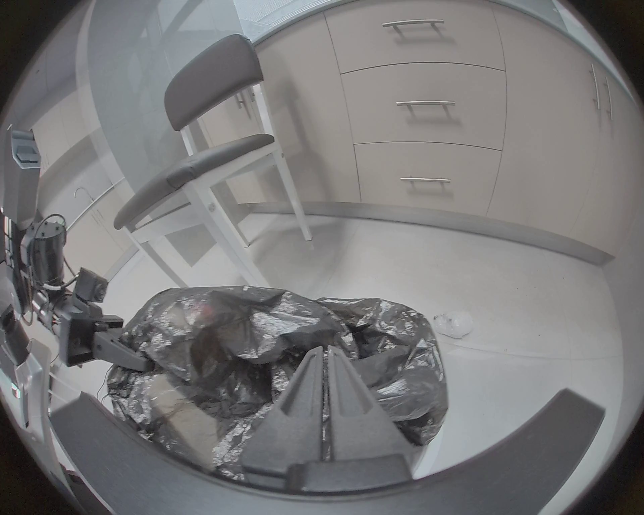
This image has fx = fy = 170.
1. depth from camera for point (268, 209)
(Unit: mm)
Somewhere near 1020 mm.
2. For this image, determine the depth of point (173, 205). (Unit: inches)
Around 9.2 in.
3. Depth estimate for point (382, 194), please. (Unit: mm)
About 584 mm from the camera.
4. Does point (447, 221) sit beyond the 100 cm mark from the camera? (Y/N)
N.
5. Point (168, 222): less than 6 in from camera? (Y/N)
N.
